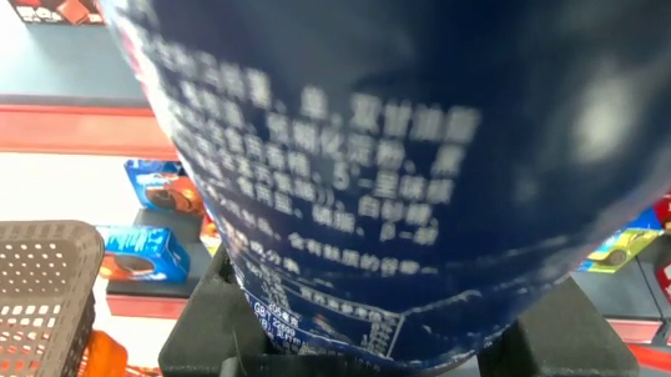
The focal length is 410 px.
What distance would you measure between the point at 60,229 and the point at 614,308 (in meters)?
0.706

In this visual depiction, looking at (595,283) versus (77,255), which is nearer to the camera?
(77,255)

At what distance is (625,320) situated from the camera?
23.91 inches

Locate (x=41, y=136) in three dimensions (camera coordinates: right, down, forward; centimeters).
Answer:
(-21.9, -3.9, 30.6)

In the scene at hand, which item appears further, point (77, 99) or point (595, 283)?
point (595, 283)

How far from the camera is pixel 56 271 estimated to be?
0.308 metres

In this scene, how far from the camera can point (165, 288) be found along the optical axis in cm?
63.1

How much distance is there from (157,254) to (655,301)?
73.5 cm

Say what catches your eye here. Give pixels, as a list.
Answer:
- dark blue container (412, 140)

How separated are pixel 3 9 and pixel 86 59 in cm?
12.0

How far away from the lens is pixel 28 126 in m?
0.303

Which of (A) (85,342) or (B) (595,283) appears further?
(B) (595,283)

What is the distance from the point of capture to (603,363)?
6.7 cm

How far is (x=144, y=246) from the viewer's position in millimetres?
573

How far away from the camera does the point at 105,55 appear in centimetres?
33.5

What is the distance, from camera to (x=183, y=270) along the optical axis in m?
0.633

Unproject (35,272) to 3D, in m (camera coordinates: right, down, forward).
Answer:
(-0.226, 0.063, 0.310)

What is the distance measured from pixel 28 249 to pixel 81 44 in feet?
0.564
